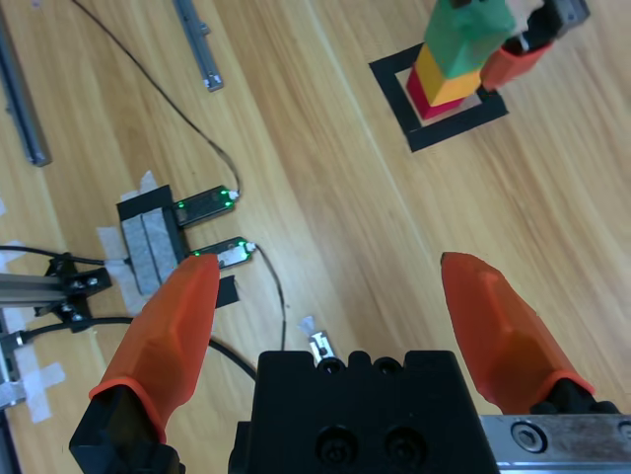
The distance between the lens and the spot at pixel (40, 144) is 14.9 inches.
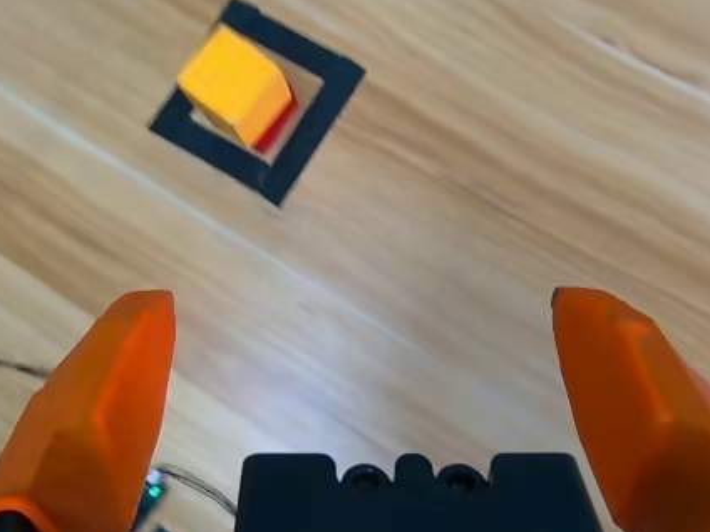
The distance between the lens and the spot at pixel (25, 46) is 16.9 inches.
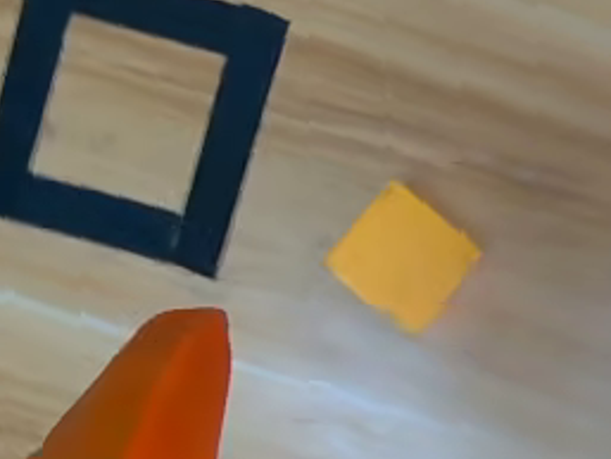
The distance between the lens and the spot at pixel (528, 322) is 13.5 inches.
